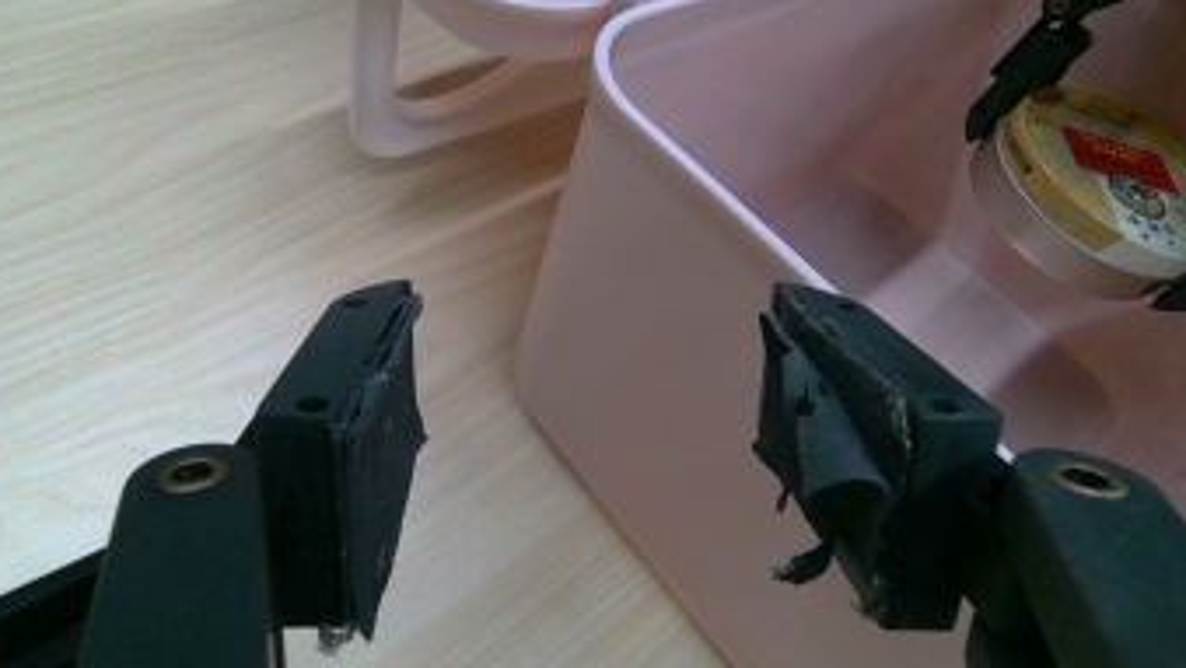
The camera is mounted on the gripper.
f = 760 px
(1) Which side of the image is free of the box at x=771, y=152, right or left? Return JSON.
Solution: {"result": "left"}
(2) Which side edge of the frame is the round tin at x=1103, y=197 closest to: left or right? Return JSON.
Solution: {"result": "right"}
